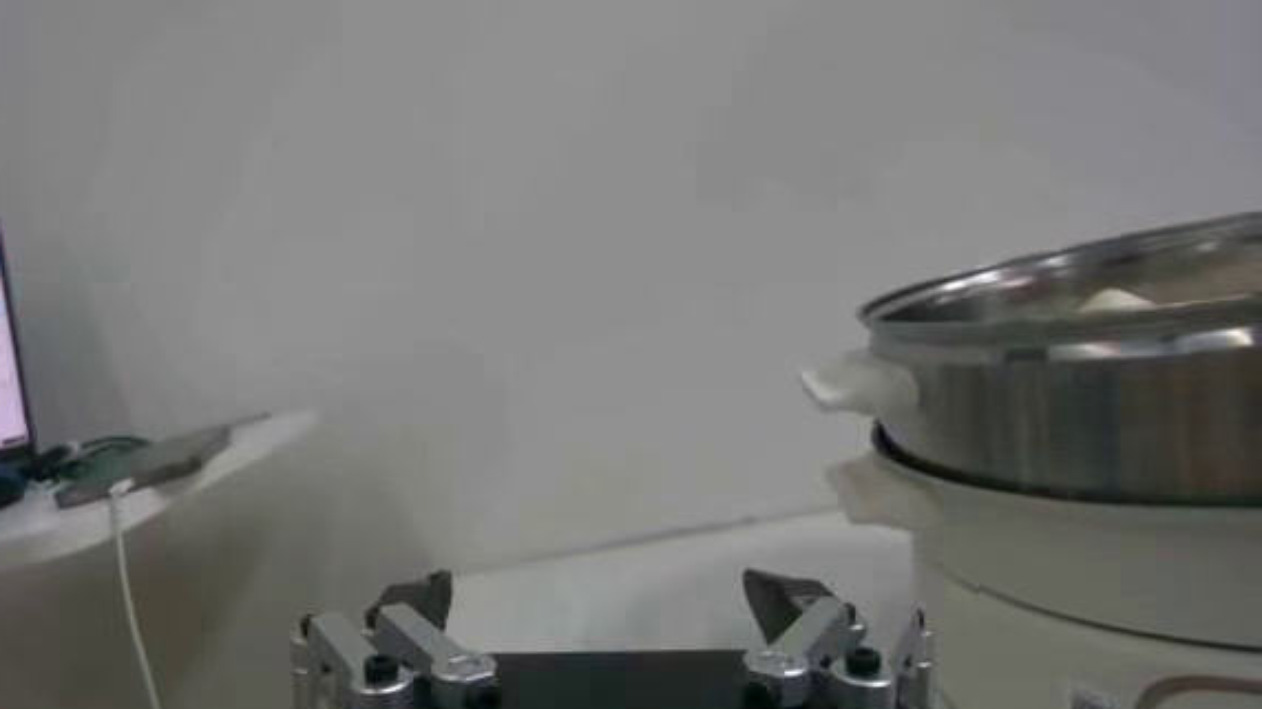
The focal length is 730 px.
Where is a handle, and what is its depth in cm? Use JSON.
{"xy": [860, 385], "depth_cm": 35.3}
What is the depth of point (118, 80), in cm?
72.6
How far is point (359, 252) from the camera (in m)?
0.728
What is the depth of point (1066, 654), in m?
0.298
